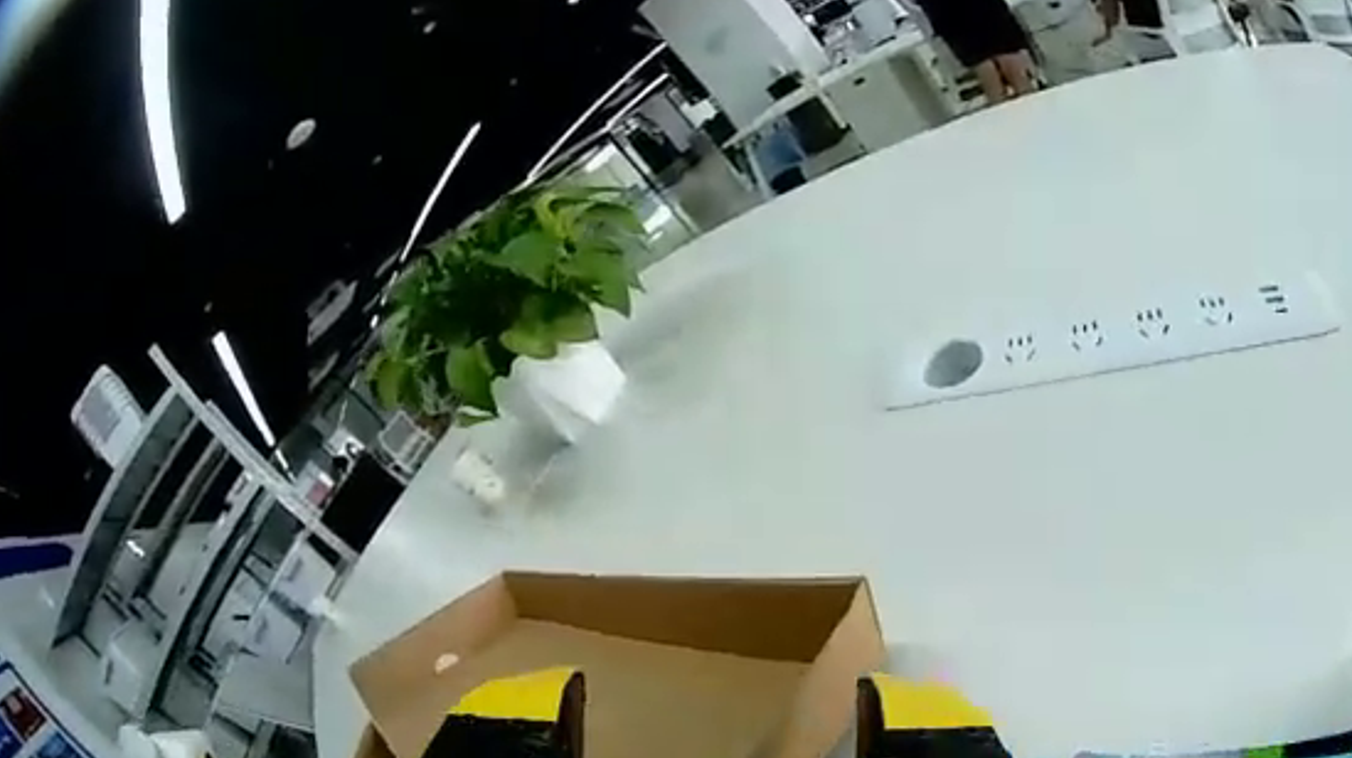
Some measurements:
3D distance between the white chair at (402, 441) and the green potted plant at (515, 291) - 463.7cm.
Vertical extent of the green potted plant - 26.3cm.
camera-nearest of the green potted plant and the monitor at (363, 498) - The green potted plant.
